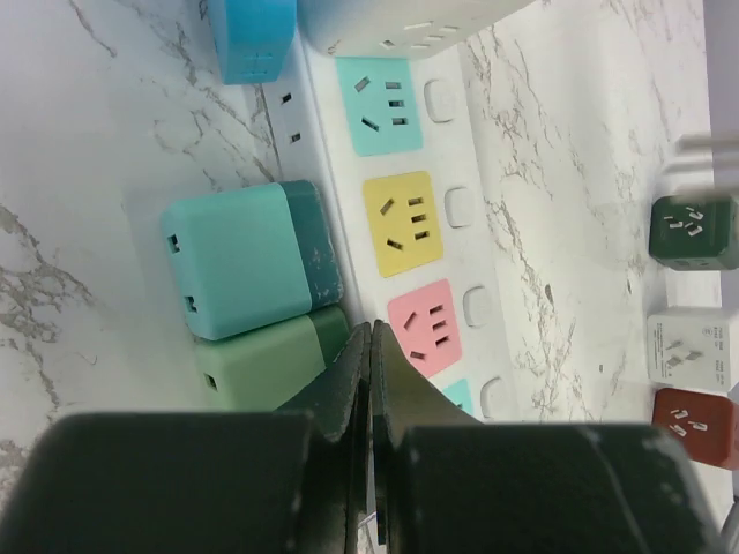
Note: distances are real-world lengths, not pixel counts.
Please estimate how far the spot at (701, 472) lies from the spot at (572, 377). About 13.2 inches
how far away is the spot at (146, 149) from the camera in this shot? About 5.4 inches
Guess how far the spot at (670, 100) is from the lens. About 17.3 inches
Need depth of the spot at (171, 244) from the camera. About 4.9 inches
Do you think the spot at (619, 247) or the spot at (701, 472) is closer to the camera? The spot at (619, 247)
